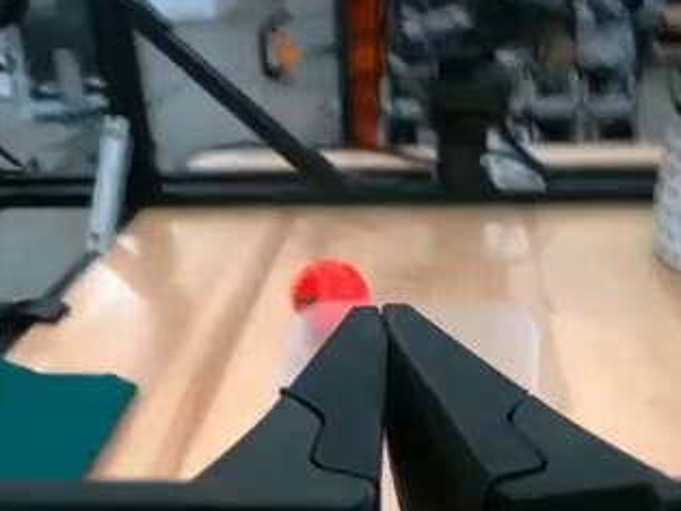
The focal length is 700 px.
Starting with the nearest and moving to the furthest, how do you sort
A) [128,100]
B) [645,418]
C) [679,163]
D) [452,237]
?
[645,418] → [679,163] → [452,237] → [128,100]

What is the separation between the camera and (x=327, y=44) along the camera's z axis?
264.9cm

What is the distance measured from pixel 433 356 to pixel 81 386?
1.475 feet

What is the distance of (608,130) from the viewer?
2.297m

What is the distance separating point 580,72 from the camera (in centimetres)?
226.4

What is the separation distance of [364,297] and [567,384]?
0.153 metres

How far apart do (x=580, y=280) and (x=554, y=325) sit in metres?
0.076

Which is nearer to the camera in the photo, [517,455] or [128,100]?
[517,455]

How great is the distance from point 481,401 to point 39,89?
3.432m

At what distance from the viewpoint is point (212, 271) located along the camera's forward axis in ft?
2.138

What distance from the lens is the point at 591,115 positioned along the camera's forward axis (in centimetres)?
227.1

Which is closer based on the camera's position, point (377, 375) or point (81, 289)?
point (377, 375)

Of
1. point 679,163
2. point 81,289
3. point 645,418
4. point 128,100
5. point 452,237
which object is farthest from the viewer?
point 128,100

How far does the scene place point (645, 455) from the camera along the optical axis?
1.380 ft

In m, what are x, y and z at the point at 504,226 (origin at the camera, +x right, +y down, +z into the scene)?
(0.162, -0.030, 0.704)

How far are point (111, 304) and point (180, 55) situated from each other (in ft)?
0.903

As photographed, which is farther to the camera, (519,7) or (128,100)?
(128,100)

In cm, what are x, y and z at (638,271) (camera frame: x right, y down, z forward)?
(25.4, 1.3, 61.0)

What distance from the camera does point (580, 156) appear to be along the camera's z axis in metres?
0.827

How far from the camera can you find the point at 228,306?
0.593 m

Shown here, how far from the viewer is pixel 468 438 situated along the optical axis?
66mm

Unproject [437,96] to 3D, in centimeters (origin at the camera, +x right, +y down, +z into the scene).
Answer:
(9.5, -15.7, 68.8)

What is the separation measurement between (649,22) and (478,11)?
1.946 meters
